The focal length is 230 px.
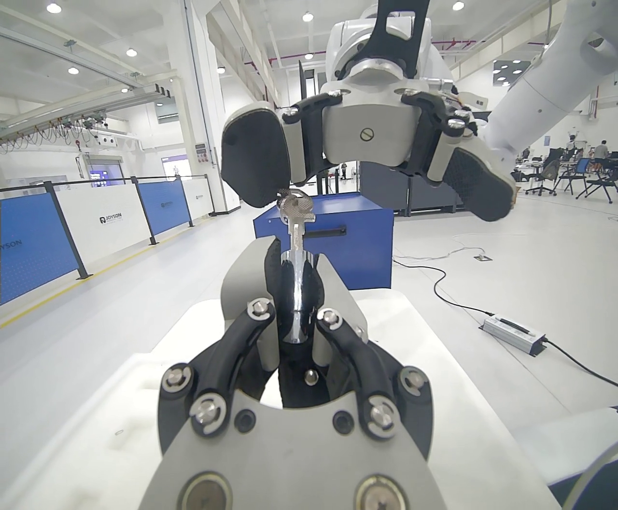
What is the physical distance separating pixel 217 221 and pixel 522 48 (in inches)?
373.50

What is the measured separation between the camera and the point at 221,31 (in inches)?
213.25

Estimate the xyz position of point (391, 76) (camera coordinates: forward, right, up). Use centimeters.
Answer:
(15.2, 6.6, 12.5)

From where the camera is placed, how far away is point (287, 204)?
0.465 ft

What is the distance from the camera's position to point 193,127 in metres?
5.62

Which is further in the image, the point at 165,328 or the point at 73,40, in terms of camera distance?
the point at 73,40

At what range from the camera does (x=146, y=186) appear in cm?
411.5

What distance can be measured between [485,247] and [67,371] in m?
3.73

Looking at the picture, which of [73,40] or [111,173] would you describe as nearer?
[73,40]

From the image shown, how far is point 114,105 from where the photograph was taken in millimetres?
5435

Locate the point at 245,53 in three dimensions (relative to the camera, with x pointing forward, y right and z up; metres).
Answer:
(6.296, -1.419, 5.858)

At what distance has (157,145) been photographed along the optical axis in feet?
20.92

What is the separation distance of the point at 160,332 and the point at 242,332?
183.8cm

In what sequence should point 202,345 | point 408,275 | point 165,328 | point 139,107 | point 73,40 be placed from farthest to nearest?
1. point 139,107
2. point 73,40
3. point 408,275
4. point 165,328
5. point 202,345

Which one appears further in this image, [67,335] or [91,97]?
[91,97]

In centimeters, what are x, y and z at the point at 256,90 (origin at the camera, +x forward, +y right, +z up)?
(742.0, -130.6, 554.5)

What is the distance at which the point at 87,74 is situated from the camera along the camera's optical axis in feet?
15.46

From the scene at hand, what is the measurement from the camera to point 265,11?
4955 mm

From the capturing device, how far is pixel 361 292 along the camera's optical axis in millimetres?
640

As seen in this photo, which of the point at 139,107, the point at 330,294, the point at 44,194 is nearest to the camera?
the point at 330,294

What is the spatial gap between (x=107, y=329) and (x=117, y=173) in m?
6.55

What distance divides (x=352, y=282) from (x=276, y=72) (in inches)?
357.61

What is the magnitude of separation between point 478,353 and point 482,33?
8859 millimetres
